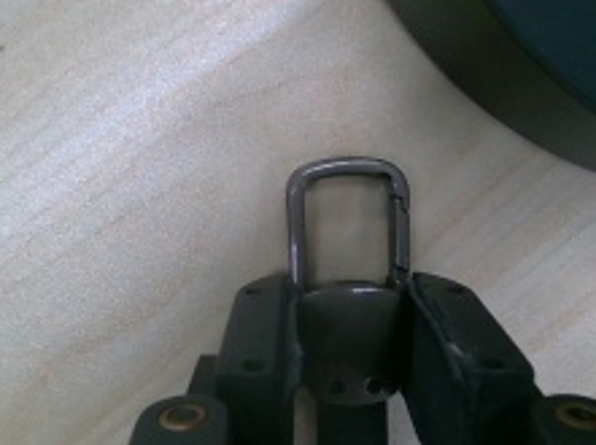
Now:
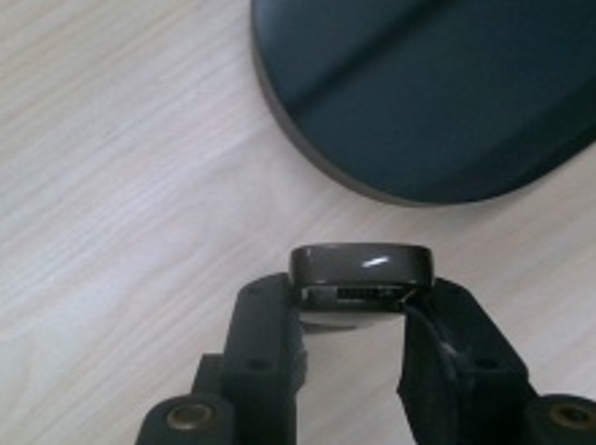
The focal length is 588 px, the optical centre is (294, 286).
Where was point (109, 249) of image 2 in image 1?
out of view
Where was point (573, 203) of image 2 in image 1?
out of view
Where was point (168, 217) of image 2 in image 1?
[106, 218]
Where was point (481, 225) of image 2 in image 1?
out of view
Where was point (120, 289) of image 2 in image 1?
[6, 385]
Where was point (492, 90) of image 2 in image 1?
out of view
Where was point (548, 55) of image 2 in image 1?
out of view
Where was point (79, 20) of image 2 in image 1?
out of view
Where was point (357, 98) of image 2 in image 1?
out of view
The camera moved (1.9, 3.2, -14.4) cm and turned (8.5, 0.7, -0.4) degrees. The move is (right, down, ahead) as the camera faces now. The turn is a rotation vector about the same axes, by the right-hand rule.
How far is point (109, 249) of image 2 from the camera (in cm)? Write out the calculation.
Same point in image 1: out of view, so can't triangulate
Depth by eye ≈ 24.5 cm
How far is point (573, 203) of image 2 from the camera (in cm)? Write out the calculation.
Same point in image 1: out of view, so can't triangulate
Depth by eye ≈ 26.0 cm
